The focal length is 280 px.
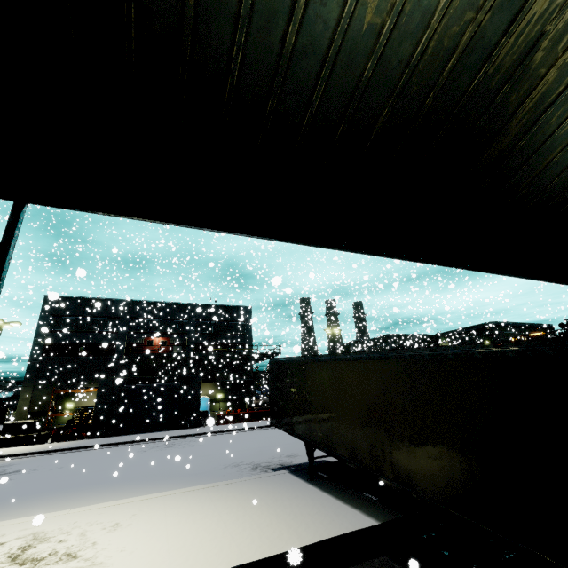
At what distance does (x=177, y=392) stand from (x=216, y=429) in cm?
614

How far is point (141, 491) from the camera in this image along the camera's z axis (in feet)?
34.2

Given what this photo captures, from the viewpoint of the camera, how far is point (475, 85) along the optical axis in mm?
3562

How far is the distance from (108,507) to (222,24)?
11.5 m

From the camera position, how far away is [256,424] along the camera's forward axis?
26.9 metres

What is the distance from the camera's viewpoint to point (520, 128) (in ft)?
13.6

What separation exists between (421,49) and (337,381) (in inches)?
293

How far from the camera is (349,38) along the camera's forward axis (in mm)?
2953

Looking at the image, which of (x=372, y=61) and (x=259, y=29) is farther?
(x=372, y=61)

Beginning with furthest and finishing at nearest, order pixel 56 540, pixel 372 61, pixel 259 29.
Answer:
1. pixel 56 540
2. pixel 372 61
3. pixel 259 29

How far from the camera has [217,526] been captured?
6.60 m

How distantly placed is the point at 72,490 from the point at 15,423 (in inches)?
709

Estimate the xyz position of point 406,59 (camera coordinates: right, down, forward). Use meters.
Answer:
(1.38, -2.53, 3.20)

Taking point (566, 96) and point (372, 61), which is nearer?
point (372, 61)

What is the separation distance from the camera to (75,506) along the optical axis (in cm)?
930

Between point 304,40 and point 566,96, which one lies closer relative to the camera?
point 304,40

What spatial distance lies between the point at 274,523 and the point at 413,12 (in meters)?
9.23

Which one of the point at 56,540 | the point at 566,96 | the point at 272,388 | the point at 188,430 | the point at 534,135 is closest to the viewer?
the point at 566,96

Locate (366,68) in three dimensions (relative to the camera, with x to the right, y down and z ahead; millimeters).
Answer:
(931, -2414, 3186)

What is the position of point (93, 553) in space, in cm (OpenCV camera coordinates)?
(-388, 549, 579)

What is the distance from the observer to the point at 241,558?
17.3 feet

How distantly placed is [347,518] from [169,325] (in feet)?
115

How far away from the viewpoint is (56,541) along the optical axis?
6.38 metres
